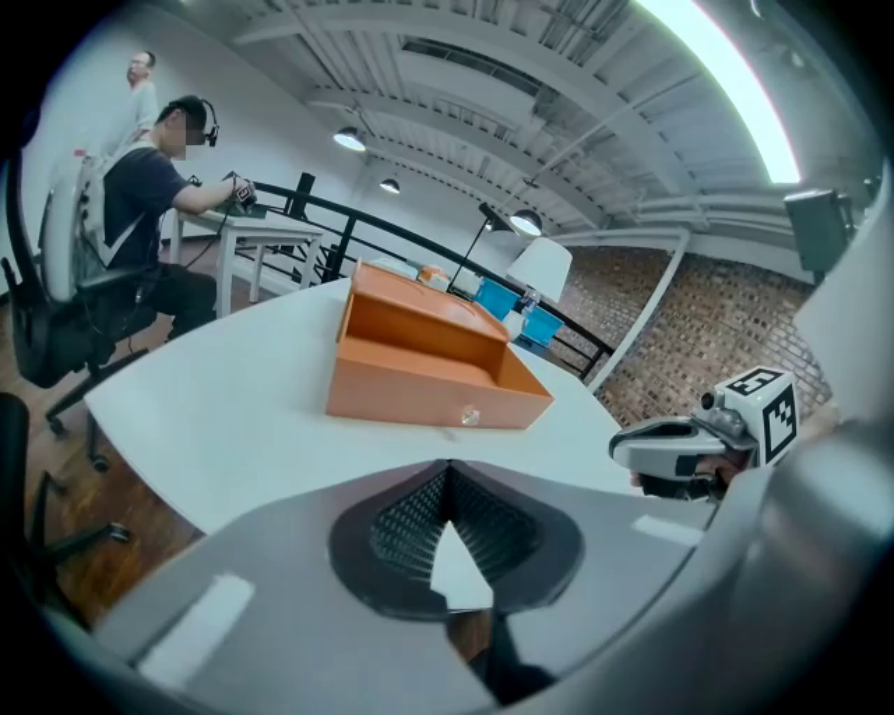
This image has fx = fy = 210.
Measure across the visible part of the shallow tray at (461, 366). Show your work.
Actual span ≈ 25.2 cm
Edges: (338, 337), (527, 368)
Span in the image = √((527 − 338)² + (368 − 337)²) = 192 px
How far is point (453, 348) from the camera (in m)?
0.30
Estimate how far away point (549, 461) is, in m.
0.22
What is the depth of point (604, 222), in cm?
281.3
